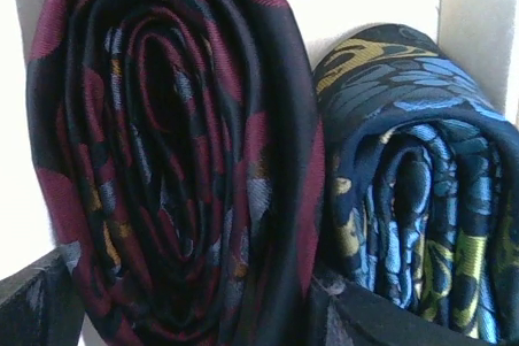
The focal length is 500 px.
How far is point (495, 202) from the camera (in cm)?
11.1
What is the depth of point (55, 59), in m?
0.107
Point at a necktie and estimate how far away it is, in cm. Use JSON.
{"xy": [175, 128], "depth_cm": 12.8}
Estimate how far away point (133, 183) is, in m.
0.128
